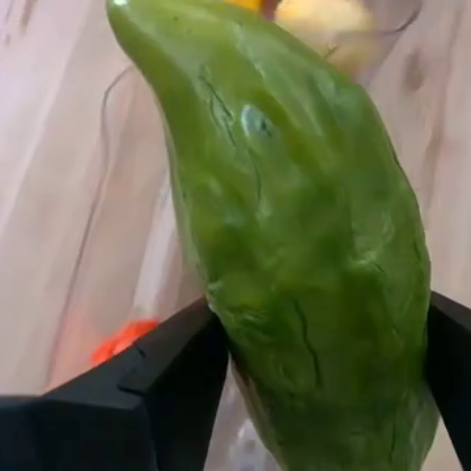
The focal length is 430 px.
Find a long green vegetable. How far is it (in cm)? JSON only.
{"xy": [300, 249], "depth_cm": 7.6}
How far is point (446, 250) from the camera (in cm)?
34.3
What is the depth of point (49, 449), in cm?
3.7
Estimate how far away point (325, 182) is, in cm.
7.5
